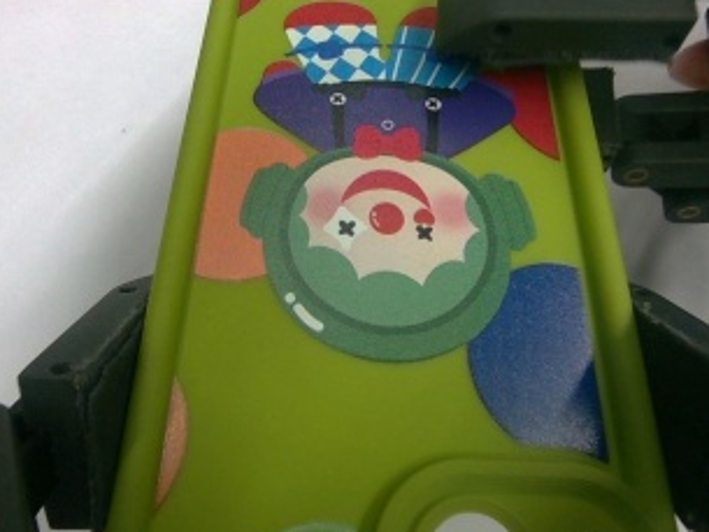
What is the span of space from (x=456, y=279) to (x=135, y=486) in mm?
51

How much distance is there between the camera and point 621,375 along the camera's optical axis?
2.75 inches

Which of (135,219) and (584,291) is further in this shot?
(135,219)

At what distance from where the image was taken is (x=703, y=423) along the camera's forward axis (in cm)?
6.3

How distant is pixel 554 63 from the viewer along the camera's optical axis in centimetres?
8.4

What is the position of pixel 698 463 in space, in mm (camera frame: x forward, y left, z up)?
(63, -42, -24)

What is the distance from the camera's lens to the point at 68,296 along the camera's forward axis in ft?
0.496

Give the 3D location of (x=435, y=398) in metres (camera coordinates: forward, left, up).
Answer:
(0.068, -0.011, -0.018)

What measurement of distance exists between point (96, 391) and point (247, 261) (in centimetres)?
2.7

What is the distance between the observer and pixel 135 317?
0.070m

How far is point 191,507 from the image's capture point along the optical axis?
2.42 inches

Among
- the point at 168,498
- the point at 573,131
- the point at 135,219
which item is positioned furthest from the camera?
the point at 135,219

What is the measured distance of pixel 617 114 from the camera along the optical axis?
0.102 meters

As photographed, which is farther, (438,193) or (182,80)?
(182,80)

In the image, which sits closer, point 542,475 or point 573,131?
point 542,475

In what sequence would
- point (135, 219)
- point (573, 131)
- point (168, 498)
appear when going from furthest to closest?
point (135, 219), point (573, 131), point (168, 498)

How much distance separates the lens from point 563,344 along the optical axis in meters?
0.072

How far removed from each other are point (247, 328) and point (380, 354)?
1.9 cm

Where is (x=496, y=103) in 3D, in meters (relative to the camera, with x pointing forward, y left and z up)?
(0.087, -0.024, 0.027)

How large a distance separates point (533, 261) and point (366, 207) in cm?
2.6

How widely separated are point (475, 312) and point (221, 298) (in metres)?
0.036

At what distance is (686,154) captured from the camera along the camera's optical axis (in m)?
0.104

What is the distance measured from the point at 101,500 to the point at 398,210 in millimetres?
56
